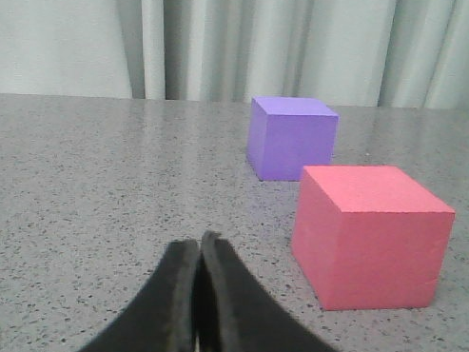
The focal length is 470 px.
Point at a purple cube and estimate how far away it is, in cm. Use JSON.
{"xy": [293, 130], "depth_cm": 38.7}
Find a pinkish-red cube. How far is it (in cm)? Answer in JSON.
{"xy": [371, 235], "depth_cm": 23.4}
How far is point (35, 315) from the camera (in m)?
0.23
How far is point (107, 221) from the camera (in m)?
0.32
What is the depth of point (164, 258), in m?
0.11
